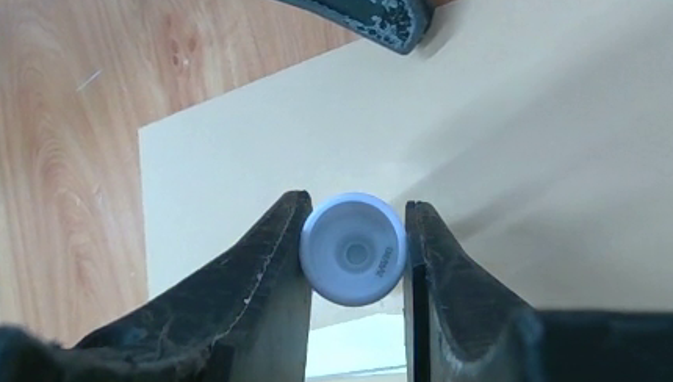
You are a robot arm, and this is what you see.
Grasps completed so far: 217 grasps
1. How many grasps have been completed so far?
So far, 217 grasps have been completed.
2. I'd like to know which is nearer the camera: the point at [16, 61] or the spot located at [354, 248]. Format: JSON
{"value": "spot located at [354, 248]"}
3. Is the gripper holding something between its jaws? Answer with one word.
Yes
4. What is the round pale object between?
The two dark gripper jaws
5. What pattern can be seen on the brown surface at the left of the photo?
It has a wood grain pattern.
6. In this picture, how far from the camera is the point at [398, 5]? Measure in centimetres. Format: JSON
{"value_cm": 17.1}
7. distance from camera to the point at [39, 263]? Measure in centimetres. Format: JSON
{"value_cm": 33.0}
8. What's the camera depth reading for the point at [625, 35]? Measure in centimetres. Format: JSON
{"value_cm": 15.0}
